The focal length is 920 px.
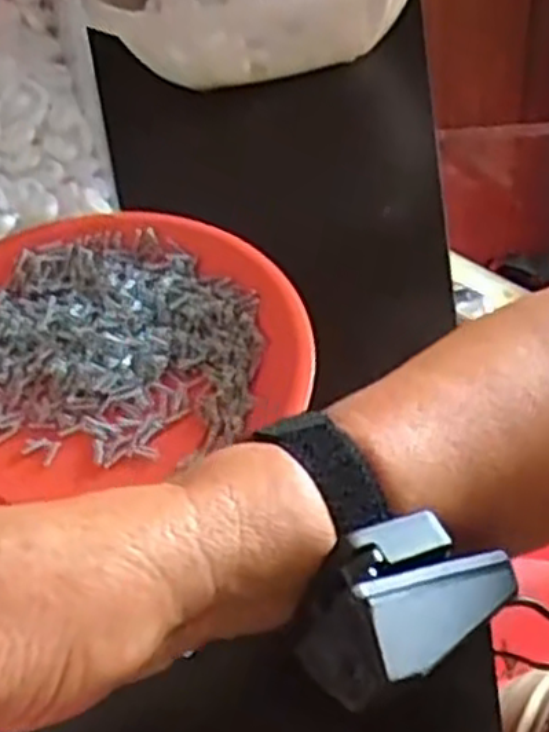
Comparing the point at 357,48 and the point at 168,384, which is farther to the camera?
the point at 357,48

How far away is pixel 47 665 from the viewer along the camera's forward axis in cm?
21.6

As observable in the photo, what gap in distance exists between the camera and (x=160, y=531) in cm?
23.9

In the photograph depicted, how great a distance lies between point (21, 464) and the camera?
1.299 ft

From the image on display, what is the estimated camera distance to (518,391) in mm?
296

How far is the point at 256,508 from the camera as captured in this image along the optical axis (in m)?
0.251

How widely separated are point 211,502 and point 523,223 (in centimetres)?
71.0

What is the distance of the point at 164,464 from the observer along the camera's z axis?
0.388m

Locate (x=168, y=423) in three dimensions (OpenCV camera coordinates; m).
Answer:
(-0.045, 0.025, 0.399)

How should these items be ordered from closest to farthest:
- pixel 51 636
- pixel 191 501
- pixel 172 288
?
pixel 51 636 < pixel 191 501 < pixel 172 288

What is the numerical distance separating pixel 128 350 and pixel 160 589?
0.198 m

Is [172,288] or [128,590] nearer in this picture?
[128,590]

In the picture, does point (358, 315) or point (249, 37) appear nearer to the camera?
point (358, 315)

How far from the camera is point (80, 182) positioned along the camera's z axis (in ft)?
1.656

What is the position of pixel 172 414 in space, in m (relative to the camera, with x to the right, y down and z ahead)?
(-0.043, 0.022, 0.401)

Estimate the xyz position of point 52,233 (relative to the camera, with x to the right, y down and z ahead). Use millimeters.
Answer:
(-105, -62, 457)

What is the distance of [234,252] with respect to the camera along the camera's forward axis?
42.9 cm

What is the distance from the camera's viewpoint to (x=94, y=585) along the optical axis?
0.225 metres

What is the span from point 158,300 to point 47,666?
23.3 cm

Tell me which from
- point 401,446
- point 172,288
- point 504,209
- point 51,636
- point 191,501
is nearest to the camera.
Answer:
point 51,636

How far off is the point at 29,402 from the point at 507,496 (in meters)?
0.221

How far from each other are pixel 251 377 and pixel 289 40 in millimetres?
247

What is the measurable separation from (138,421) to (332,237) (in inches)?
6.02
